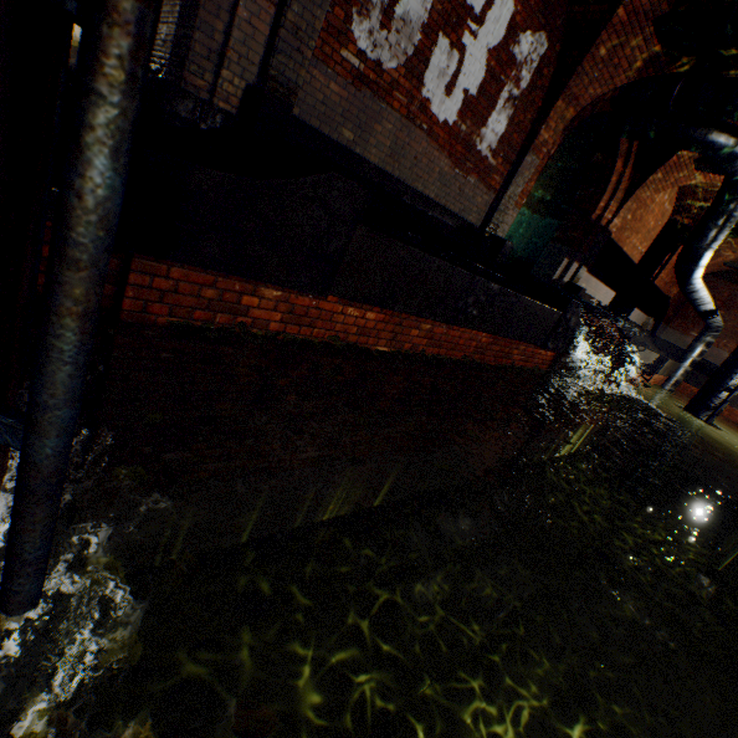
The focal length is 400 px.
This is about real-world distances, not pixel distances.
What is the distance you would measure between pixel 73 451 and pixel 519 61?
8.08m

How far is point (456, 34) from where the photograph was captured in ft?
18.1

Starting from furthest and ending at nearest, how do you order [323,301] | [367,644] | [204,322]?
[367,644], [323,301], [204,322]

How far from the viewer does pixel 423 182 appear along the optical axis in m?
6.59

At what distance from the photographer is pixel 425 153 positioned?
6309 mm

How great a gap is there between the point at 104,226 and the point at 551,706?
852cm

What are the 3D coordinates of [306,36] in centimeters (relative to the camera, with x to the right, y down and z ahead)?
(-68, -360, 433)

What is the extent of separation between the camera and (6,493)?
201 cm

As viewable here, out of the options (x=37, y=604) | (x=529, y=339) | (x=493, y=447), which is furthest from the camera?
(x=493, y=447)

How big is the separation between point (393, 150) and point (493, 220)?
2.91 meters

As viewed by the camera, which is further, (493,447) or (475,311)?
(493,447)

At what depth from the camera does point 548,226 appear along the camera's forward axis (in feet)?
39.4

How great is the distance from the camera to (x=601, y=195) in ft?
33.9

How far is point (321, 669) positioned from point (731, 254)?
2013cm

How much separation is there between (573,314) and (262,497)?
618 cm

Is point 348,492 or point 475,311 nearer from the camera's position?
point 475,311

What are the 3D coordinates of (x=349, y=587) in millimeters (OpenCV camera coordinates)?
(-291, 3285, 5965)

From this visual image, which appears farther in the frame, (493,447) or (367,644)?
(493,447)

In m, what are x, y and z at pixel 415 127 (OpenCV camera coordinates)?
(0.69, -3.60, 5.95)

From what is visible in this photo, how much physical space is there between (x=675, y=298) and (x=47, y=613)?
981 inches

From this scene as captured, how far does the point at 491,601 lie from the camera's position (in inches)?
291

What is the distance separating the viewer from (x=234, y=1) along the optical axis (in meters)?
4.01

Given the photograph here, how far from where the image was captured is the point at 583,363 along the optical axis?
9887 millimetres
